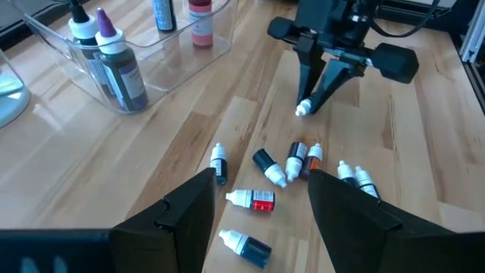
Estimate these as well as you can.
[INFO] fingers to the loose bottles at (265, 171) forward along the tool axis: 14.3 cm
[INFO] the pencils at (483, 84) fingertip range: not found
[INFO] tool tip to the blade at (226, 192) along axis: blade not found
